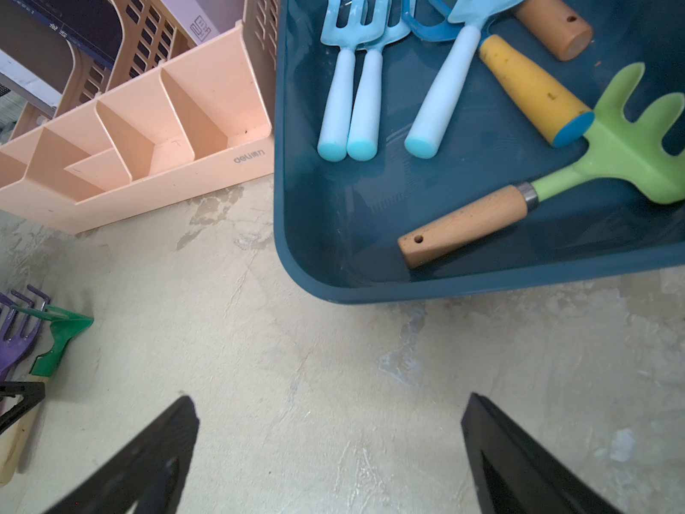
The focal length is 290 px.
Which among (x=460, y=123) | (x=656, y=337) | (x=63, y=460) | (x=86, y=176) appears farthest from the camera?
(x=86, y=176)

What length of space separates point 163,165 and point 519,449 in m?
0.36

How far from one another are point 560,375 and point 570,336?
0.84 inches

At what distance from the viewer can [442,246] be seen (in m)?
0.19

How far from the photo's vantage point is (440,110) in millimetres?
214

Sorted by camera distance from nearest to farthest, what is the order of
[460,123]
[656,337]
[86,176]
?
1. [656,337]
2. [460,123]
3. [86,176]

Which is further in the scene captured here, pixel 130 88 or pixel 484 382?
pixel 130 88

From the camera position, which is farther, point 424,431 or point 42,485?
point 42,485

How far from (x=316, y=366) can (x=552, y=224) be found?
7.26 inches

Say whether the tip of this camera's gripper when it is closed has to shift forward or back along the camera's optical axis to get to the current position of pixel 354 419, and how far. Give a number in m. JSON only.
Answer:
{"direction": "forward", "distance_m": 0.099}

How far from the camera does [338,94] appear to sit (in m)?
0.25

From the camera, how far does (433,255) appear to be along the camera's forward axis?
0.20 m

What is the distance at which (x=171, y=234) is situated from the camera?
12.21 inches

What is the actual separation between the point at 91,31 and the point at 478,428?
49.6 cm

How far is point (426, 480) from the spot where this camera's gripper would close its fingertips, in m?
0.12

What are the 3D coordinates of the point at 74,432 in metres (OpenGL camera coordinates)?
(-0.259, -0.158, -0.268)

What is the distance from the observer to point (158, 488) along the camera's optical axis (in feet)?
0.26

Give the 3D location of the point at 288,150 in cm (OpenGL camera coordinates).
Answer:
(-3.8, 6.9, -19.9)

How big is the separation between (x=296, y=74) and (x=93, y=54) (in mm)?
274

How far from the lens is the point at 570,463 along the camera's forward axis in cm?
15.6

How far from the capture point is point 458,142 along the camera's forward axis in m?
0.23

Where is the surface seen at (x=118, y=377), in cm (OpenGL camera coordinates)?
(-21.8, -10.9, -27.2)

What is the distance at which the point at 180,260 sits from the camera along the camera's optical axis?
293mm

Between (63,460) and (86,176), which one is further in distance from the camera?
(86,176)

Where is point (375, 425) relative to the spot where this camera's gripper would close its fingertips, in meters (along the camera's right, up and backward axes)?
(0.024, -0.052, -0.094)

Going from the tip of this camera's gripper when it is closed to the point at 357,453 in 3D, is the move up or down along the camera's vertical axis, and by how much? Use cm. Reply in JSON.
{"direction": "down", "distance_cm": 6.8}

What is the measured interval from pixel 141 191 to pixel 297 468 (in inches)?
11.25
